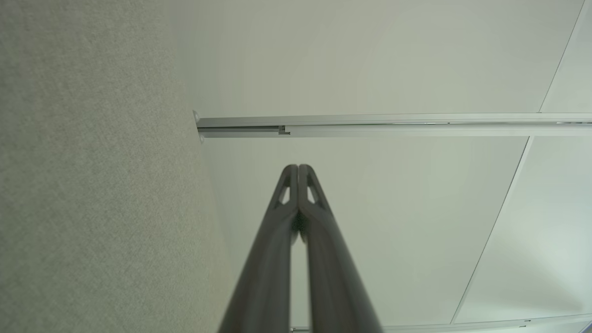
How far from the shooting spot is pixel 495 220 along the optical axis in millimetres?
859

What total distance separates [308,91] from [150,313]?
571 mm

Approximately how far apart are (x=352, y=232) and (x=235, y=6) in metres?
0.803

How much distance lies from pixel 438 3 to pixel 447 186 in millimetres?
550

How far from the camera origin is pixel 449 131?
0.687 m

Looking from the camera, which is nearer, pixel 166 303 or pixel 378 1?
pixel 166 303

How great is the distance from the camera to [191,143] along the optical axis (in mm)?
359

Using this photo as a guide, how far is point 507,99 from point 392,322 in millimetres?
1111

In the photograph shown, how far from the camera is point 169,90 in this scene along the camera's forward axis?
0.299m

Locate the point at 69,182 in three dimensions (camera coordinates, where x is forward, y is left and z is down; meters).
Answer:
(0.165, 0.156, 0.011)

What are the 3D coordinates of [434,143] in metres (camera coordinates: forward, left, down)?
(0.721, -0.427, -0.069)

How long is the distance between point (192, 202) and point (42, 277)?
0.686 feet

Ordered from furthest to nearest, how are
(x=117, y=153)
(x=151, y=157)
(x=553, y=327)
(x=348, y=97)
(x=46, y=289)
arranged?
(x=553, y=327), (x=348, y=97), (x=151, y=157), (x=117, y=153), (x=46, y=289)

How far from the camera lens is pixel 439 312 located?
1136 millimetres

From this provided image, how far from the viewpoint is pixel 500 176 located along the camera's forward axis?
76.9 cm

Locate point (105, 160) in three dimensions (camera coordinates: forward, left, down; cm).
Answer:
(19.6, 15.5, -0.5)

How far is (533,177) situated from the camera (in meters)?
0.768

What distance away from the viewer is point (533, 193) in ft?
2.613

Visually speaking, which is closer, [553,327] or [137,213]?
[137,213]

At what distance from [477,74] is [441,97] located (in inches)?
4.15

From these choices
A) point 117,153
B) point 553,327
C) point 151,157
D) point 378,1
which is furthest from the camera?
point 553,327

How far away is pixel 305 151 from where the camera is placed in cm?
74.8

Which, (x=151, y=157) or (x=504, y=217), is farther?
(x=504, y=217)
